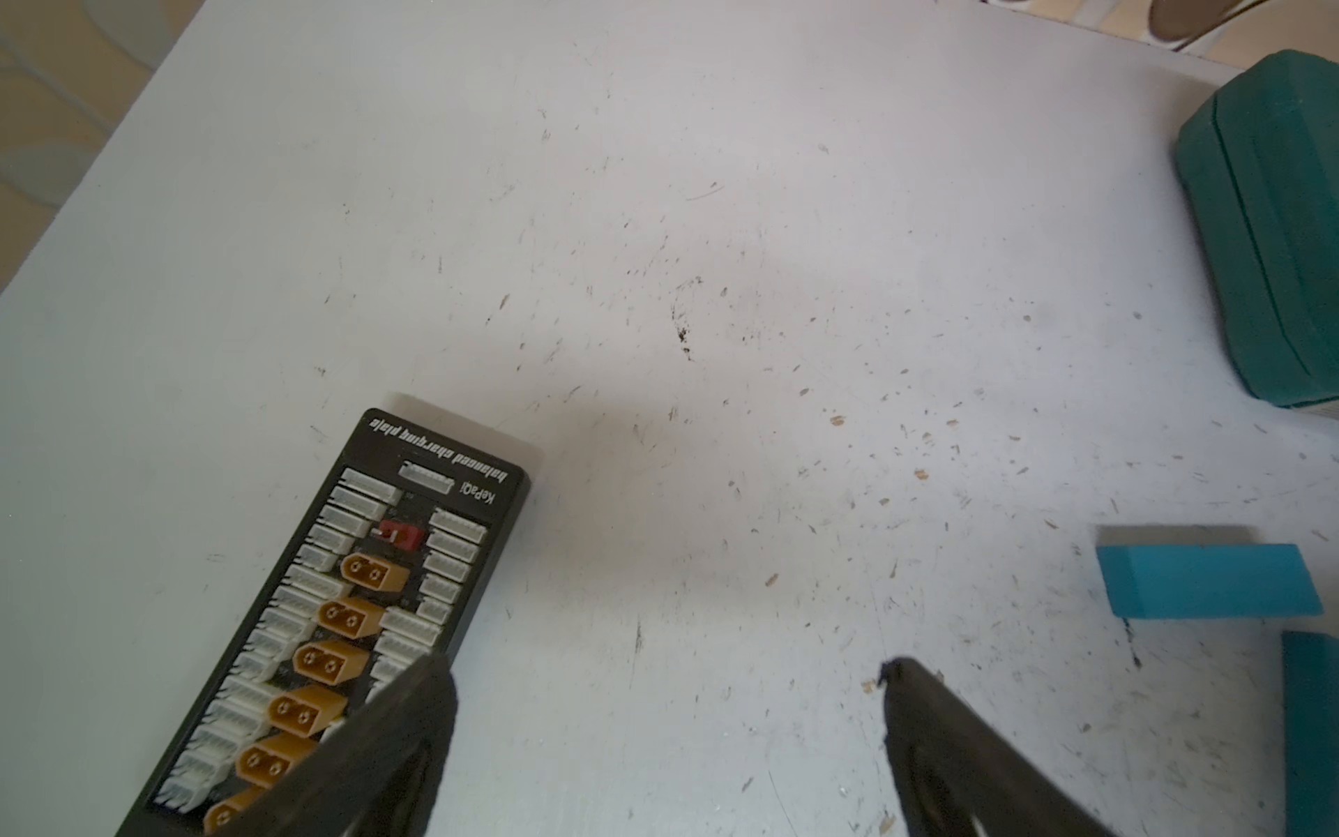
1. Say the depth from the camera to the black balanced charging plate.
17.0 cm
